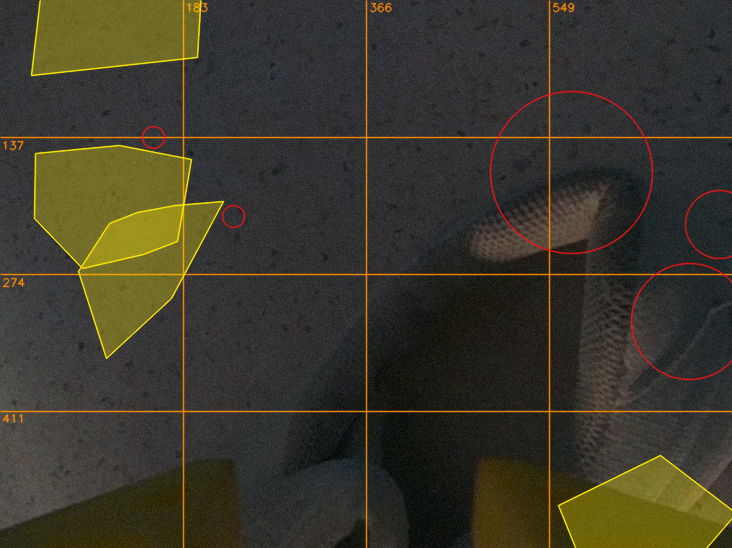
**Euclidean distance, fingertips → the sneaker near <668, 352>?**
About 5.5 centimetres

